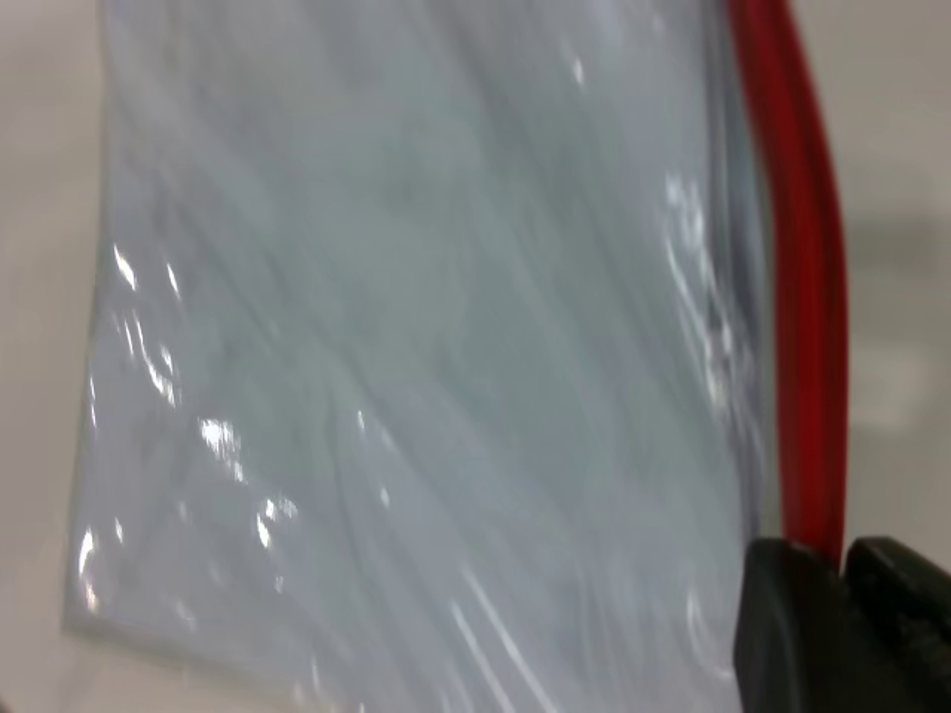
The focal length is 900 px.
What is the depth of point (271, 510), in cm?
26.1
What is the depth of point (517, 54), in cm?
23.4
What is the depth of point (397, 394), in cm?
24.9
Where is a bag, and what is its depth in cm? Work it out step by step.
Location: (416, 372)
Opposite edges: (89, 356), (768, 356)
Span in the image = 768 − 89 = 679 px
Physical span ≈ 19.4 cm
Depth = focal length × physical span ÷ span in the image = 900 × 19.4 ÷ 679 = 25.7 cm
